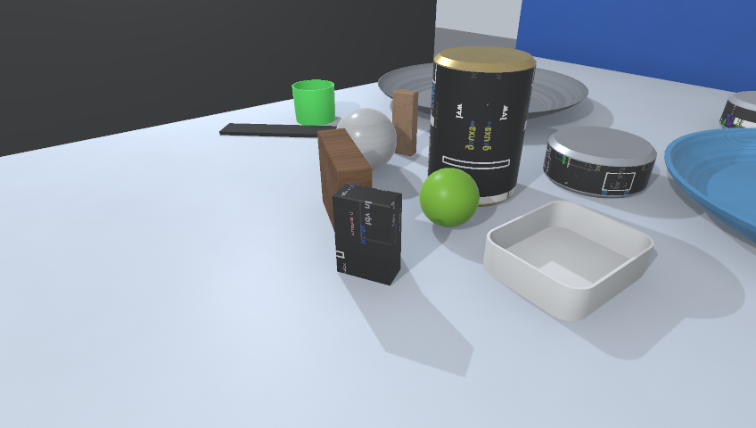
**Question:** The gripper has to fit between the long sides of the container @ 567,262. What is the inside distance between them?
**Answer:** 2.6 in.

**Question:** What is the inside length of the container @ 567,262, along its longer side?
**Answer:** 3.2 in.

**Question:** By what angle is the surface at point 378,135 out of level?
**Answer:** 63°.

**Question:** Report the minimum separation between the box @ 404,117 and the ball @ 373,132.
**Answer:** 0.7 in.

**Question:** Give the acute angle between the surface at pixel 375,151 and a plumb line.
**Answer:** 0°.

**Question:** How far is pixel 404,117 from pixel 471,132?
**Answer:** 4.7 in.

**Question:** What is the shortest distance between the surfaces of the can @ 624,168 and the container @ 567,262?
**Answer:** 2.3 in.

